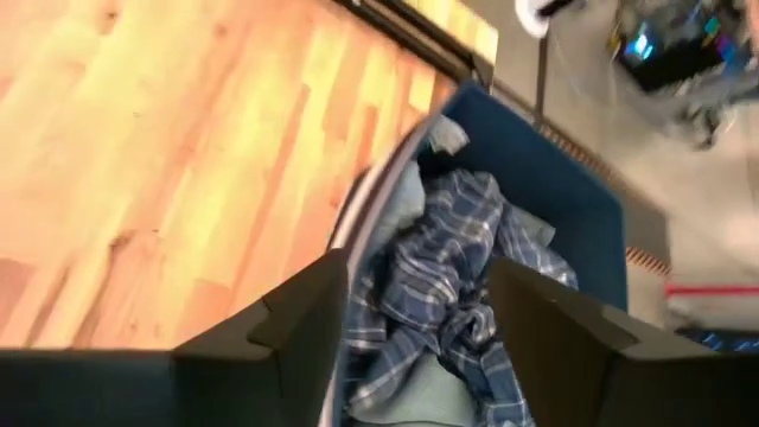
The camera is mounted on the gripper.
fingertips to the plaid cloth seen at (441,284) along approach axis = 182 millimetres
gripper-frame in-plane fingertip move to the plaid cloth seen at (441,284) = right by 42 millimetres, down by 109 millimetres
